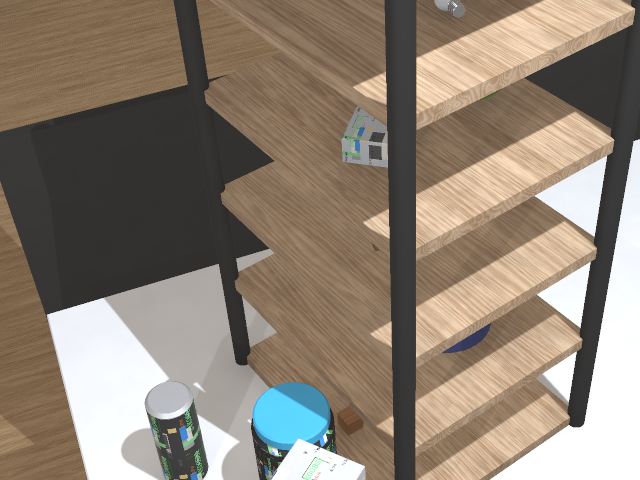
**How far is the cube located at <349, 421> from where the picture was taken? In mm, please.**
1198 millimetres

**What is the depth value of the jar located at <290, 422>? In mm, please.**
1063 millimetres

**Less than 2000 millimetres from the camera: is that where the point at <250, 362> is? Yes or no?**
yes

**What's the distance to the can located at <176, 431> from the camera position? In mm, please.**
1115 millimetres

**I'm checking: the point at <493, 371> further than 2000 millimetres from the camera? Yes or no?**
no

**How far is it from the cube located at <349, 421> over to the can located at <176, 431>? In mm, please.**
208 millimetres

